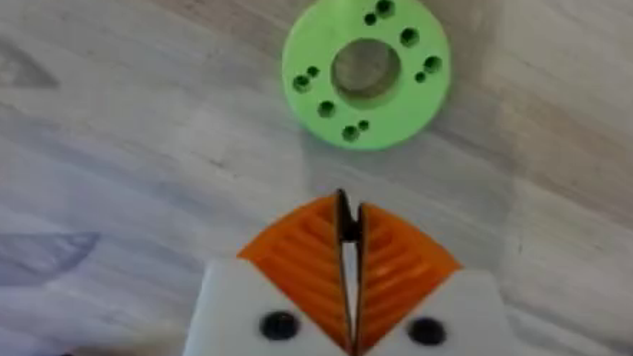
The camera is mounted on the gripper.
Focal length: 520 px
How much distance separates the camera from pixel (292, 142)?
Approx. 0.309 m.
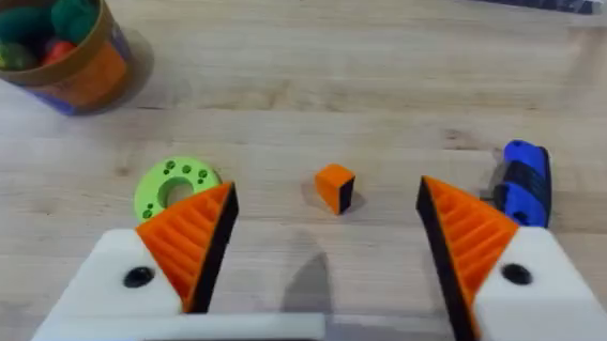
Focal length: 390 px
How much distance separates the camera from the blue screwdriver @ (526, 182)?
Approx. 0.381 m.
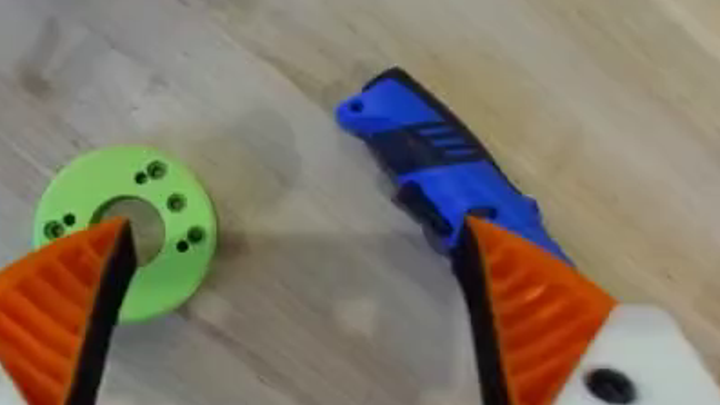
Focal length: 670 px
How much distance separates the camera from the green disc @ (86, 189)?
Approx. 0.313 m.
